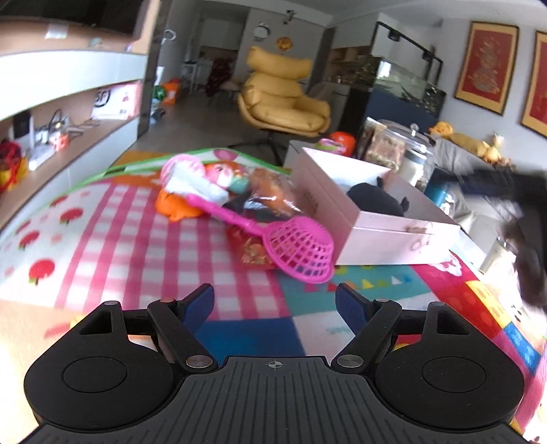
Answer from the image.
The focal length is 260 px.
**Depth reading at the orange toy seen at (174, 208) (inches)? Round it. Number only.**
10

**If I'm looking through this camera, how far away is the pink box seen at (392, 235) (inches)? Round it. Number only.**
11

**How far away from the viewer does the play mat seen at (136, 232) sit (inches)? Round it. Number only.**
9

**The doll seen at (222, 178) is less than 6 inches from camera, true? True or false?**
False

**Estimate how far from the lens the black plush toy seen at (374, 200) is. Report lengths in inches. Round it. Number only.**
11

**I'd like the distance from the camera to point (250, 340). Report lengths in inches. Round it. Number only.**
7

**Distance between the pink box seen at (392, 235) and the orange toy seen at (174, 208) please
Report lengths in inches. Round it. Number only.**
10

